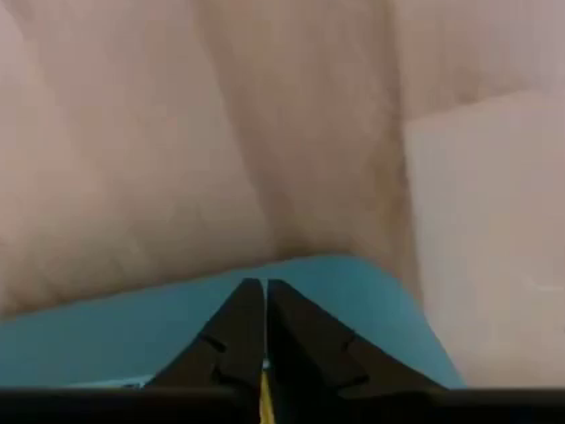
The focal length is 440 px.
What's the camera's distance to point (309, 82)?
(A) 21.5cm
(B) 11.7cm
(B) 11.7cm
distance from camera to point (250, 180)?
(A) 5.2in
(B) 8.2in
(A) 5.2in
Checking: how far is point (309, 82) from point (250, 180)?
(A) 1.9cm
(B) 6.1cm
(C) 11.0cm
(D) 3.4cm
(D) 3.4cm
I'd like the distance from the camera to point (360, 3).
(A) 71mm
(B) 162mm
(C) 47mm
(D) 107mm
(D) 107mm
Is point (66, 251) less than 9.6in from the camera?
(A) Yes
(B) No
(A) Yes
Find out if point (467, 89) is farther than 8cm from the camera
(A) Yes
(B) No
(A) Yes
